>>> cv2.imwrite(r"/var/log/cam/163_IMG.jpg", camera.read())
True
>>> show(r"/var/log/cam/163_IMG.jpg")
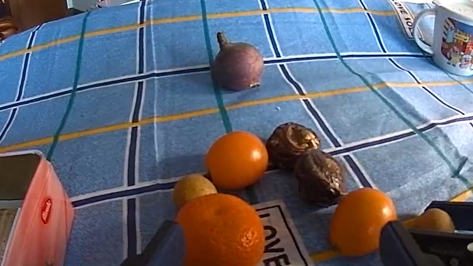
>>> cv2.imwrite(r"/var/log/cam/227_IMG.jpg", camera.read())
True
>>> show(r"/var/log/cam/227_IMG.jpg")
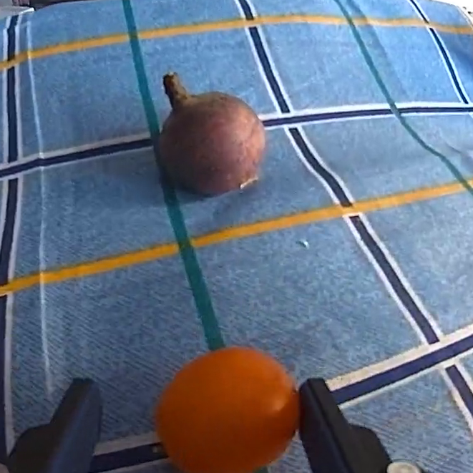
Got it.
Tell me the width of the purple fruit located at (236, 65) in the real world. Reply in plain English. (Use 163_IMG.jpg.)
About 0.048m, judging by the image.

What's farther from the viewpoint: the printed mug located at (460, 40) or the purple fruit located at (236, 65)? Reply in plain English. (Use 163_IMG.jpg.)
The printed mug is further.

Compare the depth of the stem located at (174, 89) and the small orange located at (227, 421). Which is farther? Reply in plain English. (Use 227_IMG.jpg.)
The stem is more distant.

